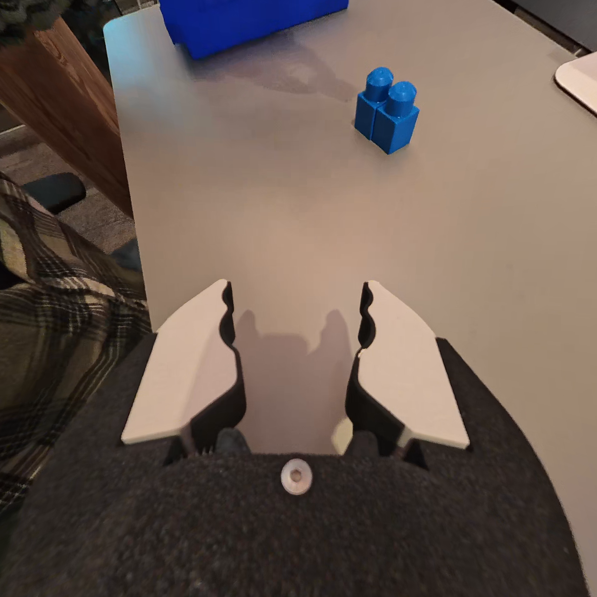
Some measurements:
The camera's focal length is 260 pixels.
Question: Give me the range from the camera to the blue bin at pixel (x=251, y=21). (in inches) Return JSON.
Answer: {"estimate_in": 15.5}

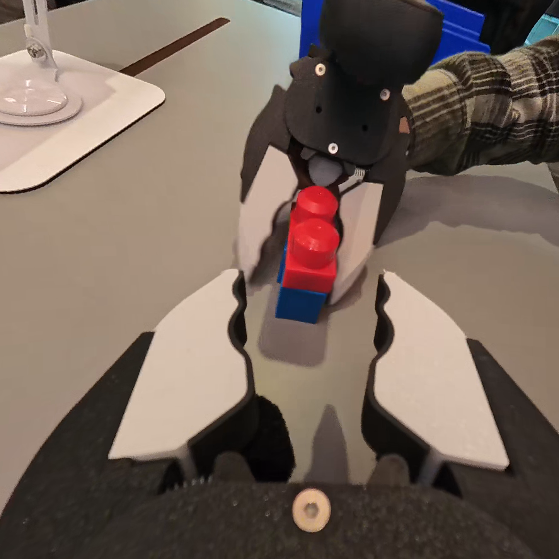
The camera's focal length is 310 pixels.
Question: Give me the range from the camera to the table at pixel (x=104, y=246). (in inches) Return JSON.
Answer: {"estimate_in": 9.9}

